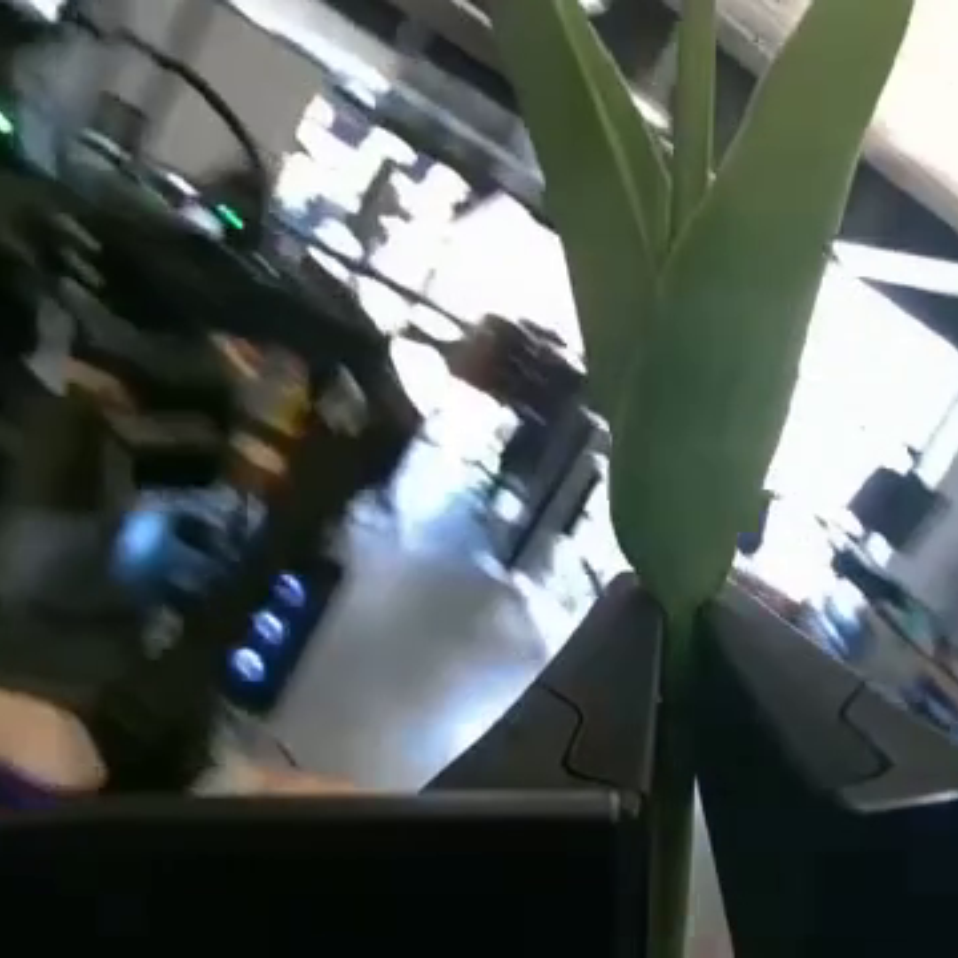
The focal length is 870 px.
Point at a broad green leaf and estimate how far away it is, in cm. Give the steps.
Location: (701, 421)
Edges: (666, 268), (809, 312)
Size in the image = √((809 − 666)² + (312 − 268)²) = 150 px
Real size ≈ 1.8 cm
Distance = focal length × real size / size in the image = 870 × 1.8 / 150 = 10.4 cm
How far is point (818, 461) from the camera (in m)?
4.626
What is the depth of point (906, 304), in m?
4.574
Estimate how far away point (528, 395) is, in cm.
426.4
